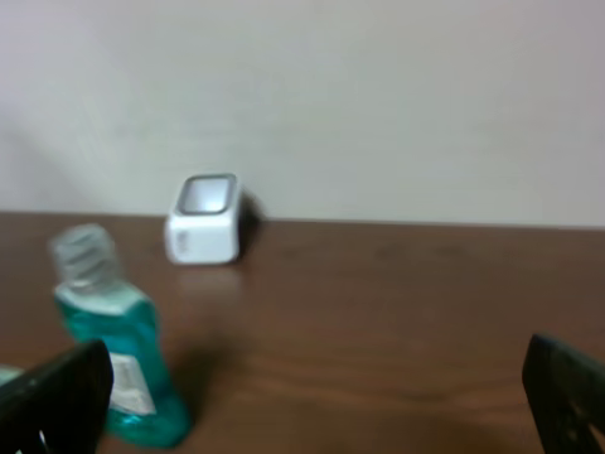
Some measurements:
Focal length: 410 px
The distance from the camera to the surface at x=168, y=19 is 0.552m.
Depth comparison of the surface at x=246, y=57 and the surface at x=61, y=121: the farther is the surface at x=61, y=121.
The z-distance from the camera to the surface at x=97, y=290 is 0.250m.
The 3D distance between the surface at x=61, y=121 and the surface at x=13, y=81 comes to 0.088m.
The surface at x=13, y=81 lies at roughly 0.631m from the camera.
